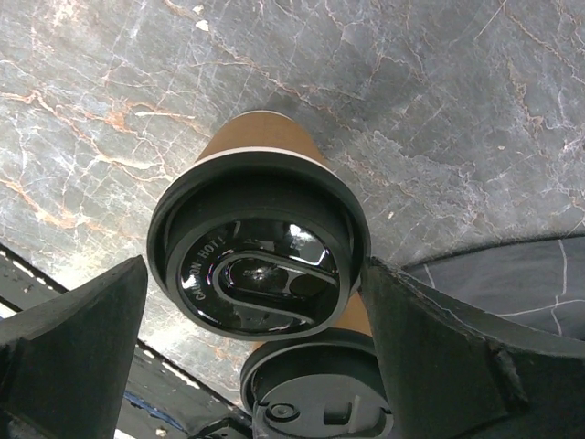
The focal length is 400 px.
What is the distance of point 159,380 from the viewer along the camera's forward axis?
13.88 inches

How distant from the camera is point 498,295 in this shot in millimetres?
302

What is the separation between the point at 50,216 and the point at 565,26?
32.0 cm

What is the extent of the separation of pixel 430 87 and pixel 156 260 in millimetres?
174

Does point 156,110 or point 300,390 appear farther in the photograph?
point 156,110

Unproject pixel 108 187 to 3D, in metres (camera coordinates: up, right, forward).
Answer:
(0.020, -0.119, 0.245)

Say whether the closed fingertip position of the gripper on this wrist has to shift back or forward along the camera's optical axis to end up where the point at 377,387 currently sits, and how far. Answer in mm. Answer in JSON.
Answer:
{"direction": "forward", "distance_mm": 51}

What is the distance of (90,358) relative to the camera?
0.307 ft

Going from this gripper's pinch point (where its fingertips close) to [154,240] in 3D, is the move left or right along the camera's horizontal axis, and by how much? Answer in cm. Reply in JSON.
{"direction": "left", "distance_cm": 3.7}

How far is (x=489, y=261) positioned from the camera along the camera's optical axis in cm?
28.6

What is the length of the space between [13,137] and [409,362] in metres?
0.247

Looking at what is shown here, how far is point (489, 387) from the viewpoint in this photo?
7.1 centimetres

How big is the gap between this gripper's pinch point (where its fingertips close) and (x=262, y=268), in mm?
4

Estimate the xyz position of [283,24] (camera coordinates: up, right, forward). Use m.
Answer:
(0.100, -0.005, 0.202)

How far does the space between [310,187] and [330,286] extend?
0.128 ft

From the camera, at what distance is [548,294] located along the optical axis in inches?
11.68

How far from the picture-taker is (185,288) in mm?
149

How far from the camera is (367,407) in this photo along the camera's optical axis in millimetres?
208

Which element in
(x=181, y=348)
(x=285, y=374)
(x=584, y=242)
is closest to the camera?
(x=285, y=374)

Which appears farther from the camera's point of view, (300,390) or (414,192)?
(414,192)

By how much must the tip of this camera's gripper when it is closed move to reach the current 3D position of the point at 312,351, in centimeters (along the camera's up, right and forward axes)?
(-4.8, 2.4, 4.9)

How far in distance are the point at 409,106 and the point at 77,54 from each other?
185 millimetres

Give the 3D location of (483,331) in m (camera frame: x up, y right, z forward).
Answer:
(-0.022, 0.038, 0.082)

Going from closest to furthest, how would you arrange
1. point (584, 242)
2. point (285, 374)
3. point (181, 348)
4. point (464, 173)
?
point (285, 374)
point (464, 173)
point (584, 242)
point (181, 348)

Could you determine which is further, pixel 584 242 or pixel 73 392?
pixel 584 242

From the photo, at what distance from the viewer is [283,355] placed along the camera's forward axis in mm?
201

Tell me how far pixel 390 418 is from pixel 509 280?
5.61 inches
